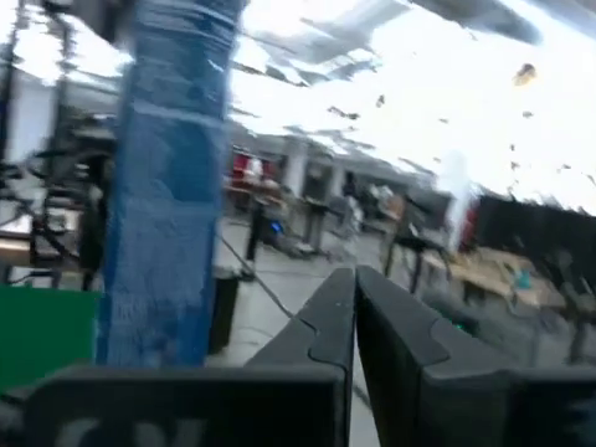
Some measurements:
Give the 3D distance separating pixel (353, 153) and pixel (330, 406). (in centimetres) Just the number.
583.5
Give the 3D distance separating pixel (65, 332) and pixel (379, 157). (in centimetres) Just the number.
473.0
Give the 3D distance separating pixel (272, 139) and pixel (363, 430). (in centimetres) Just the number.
443.2
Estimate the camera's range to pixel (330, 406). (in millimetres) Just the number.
34
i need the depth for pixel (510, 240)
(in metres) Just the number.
4.080
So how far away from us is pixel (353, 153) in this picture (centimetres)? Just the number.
572.5
